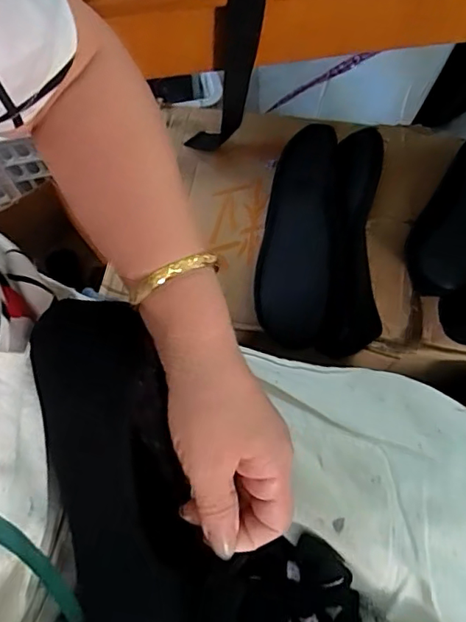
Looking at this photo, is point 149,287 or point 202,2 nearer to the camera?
point 149,287

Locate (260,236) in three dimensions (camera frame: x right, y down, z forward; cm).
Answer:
(3.3, -9.0, 61.0)

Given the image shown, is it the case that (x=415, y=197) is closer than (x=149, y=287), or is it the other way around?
(x=149, y=287)

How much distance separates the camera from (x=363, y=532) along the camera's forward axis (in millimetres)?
359

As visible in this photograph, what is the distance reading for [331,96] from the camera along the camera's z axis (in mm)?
935

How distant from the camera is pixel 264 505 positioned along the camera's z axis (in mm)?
310

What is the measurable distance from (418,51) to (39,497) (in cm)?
86.5

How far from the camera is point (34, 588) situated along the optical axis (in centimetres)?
32.3

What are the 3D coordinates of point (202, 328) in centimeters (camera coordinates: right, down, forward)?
(-1.7, 0.8, 29.3)

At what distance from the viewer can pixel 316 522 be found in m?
0.367

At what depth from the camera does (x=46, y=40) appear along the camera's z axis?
259mm

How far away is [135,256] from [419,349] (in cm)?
38.6

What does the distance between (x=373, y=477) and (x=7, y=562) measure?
8.88 inches

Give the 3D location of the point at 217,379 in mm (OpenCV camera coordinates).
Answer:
(-8, 35, 292)

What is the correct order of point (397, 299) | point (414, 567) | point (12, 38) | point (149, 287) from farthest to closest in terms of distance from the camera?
point (397, 299), point (414, 567), point (149, 287), point (12, 38)

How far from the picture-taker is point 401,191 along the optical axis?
61.4 centimetres

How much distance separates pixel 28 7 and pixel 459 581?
427 millimetres

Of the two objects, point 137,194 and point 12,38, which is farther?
point 137,194

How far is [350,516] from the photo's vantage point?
362 mm

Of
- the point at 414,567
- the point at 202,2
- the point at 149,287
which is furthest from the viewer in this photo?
the point at 202,2

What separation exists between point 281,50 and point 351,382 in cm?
31.8

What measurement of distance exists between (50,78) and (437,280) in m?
0.406

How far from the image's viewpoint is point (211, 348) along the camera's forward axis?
293mm
